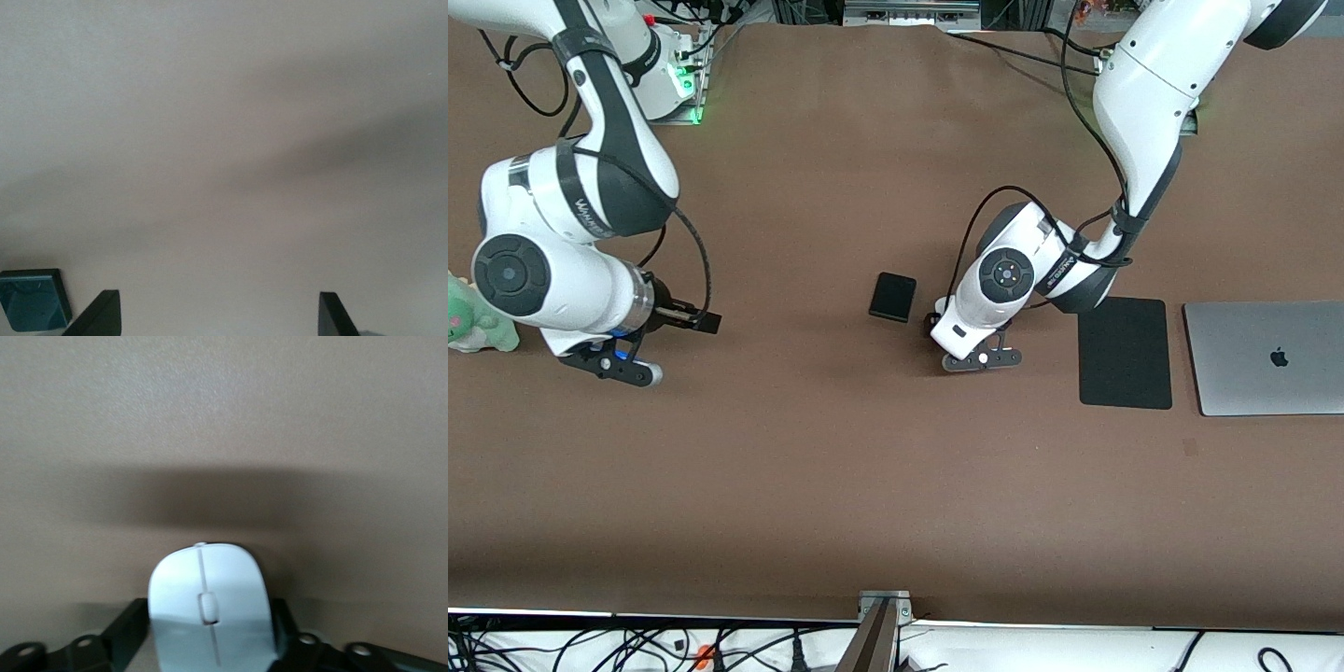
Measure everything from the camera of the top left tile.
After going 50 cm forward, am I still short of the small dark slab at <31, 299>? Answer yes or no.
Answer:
no
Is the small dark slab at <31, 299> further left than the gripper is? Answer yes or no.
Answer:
yes
